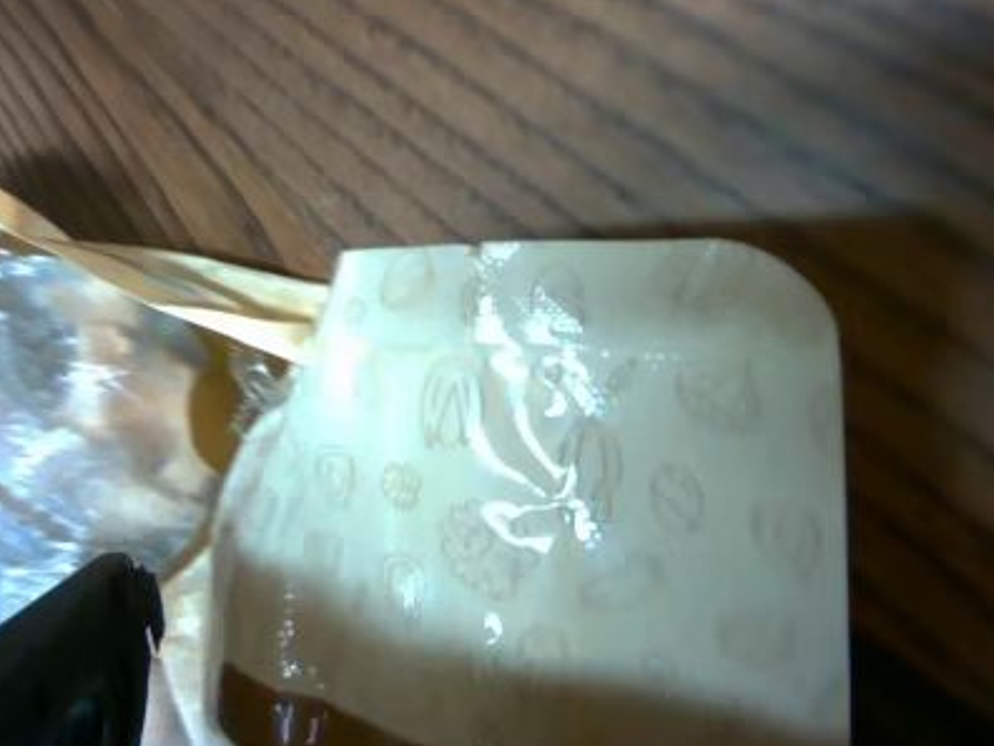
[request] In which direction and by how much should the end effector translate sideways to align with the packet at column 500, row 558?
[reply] right by 0.005 m
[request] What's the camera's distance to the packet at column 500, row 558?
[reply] 0.084 m
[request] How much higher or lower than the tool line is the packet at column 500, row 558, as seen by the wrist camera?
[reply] up by 0.012 m
